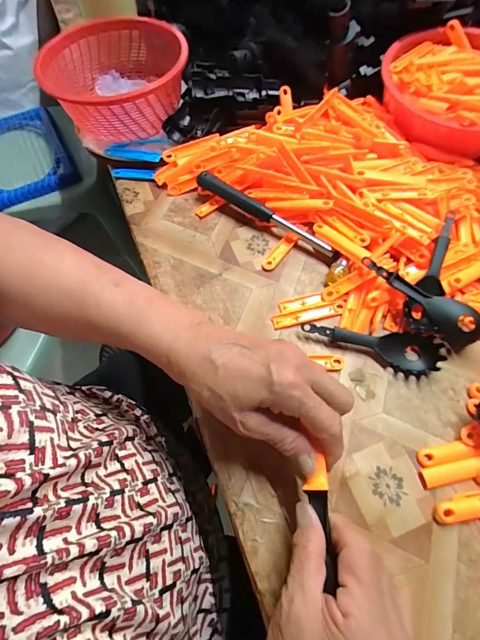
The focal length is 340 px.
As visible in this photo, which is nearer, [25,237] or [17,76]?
[25,237]

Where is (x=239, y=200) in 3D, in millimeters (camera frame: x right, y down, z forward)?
(0, -144, 410)

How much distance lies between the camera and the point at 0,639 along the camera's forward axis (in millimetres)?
138

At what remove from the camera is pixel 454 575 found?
246 millimetres

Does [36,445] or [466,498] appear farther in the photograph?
[466,498]

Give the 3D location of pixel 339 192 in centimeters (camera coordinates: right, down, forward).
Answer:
(11.0, -14.2, 38.0)

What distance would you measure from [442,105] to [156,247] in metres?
0.356

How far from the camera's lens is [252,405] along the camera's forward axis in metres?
0.228

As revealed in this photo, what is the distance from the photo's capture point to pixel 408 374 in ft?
1.041

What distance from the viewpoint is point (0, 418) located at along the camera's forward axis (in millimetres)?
184

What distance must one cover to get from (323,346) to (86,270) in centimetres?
22.3

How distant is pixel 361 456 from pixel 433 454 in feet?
0.189

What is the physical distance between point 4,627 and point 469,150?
1.801 ft

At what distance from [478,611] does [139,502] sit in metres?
0.250

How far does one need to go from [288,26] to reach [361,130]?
0.177 m

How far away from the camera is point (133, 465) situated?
277mm

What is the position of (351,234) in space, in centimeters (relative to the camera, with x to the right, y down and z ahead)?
(11.8, -9.1, 36.3)

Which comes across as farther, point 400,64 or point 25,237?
point 400,64

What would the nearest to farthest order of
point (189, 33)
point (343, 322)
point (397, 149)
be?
point (343, 322), point (397, 149), point (189, 33)

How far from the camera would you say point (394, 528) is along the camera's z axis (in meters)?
0.259

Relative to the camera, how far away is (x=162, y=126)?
0.444 m

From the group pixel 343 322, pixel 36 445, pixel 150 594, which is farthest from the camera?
pixel 343 322

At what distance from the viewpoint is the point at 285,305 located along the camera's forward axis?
13.76 inches
